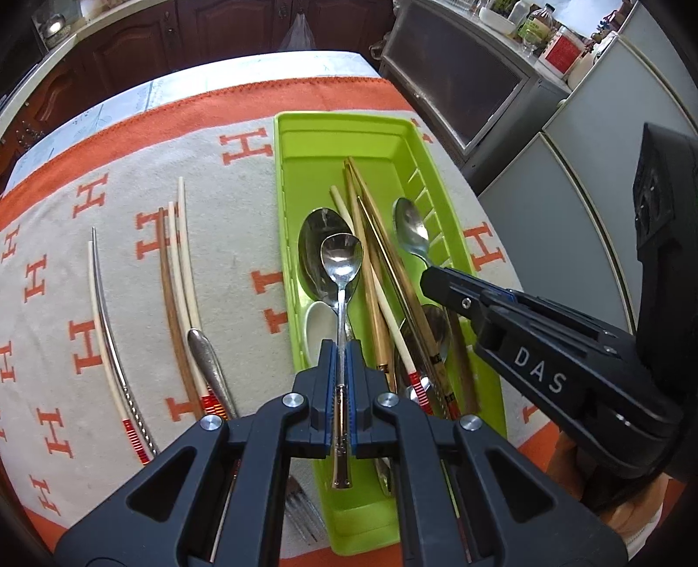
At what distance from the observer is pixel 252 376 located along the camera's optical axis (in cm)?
15.5

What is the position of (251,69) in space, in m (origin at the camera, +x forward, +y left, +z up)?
(0.274, 0.124, 0.282)

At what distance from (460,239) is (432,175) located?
5.7 cm

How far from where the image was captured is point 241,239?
0.185m

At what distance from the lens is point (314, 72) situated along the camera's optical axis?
0.289 m

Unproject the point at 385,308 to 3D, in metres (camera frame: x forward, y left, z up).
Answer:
(0.165, -0.027, -0.021)

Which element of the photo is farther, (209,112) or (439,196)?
(209,112)

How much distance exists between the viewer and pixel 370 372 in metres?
0.100

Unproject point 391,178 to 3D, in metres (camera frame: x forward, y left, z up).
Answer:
(0.229, -0.045, 0.086)

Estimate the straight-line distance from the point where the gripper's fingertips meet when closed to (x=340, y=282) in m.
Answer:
0.035

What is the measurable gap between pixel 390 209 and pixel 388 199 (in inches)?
0.42

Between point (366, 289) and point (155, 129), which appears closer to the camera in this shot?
point (366, 289)

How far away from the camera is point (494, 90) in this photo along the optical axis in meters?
0.452

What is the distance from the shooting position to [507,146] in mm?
525

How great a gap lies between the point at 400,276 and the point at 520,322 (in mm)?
107

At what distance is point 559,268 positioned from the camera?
1.452ft

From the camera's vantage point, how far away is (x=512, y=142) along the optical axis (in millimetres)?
506

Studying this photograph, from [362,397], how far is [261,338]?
0.332 feet

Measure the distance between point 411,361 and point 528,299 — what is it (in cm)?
8.0

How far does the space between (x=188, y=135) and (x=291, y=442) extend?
27.4 centimetres

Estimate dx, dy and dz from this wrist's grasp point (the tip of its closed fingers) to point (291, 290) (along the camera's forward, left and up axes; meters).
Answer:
(0.003, 0.025, 0.026)

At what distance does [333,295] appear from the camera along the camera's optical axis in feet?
0.494

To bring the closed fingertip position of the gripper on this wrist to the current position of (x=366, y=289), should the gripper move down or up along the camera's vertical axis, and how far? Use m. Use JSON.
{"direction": "up", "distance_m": 0.025}

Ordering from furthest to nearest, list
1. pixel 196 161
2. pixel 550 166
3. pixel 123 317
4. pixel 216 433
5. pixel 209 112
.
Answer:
pixel 550 166 > pixel 209 112 > pixel 196 161 > pixel 123 317 > pixel 216 433

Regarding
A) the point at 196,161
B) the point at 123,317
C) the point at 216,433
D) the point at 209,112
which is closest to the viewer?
the point at 216,433

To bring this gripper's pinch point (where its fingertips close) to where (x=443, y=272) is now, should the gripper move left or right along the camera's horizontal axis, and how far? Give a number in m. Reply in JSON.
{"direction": "right", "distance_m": 0.055}

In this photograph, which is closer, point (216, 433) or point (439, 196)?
point (216, 433)
